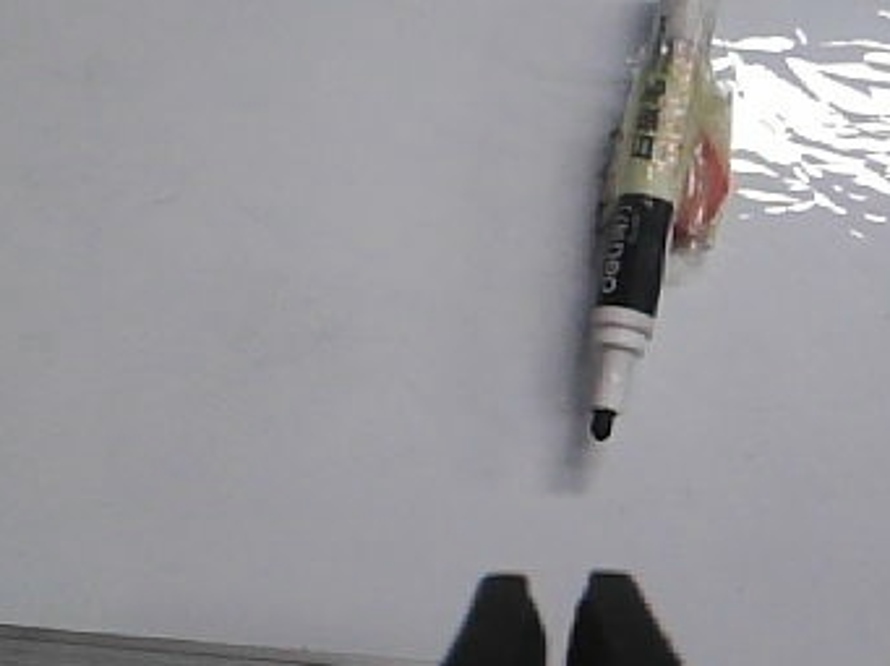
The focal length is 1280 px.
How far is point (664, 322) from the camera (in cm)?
31.4
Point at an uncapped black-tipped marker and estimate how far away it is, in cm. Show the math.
Position in the image: (653, 171)
Edges: (615, 159), (686, 179)
Span in the image = sqrt((686 - 615)^2 + (179 - 159)^2) = 74 px
Actual span: about 1.7 cm
Depth = focal length * actual span / span in the image = 1280 * 1.7 / 74 = 29.4 cm
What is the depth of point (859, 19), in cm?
34.7
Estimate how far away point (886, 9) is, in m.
0.349
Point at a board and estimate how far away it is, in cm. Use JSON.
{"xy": [121, 118], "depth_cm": 32.4}
